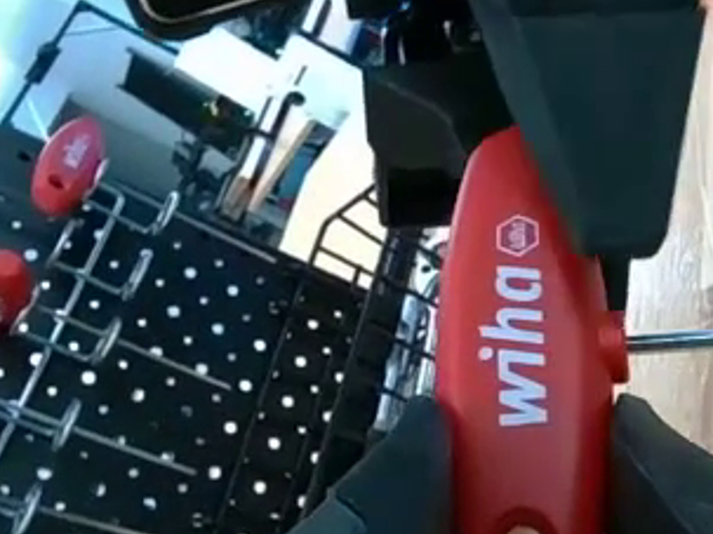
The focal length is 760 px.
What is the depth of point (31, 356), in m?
0.375
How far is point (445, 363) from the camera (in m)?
0.106
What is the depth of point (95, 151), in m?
0.379
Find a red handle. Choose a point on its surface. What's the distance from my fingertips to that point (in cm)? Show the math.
Where the fingertips would meet: pixel (522, 441), depth ≈ 11.0 cm
Red handle: pixel (71, 161), depth ≈ 36.9 cm
Ahead = object depth - fingertip depth = 36.9 - 11.0 = 25.9 cm
Right of the fingertips ≈ -19.5 cm
Down from the fingertips ≈ -9.1 cm
Straight-line distance = √(ahead² + right² + down²) = √(25.9² + (-19.5)² + (-9.1)²) = 33.7 cm
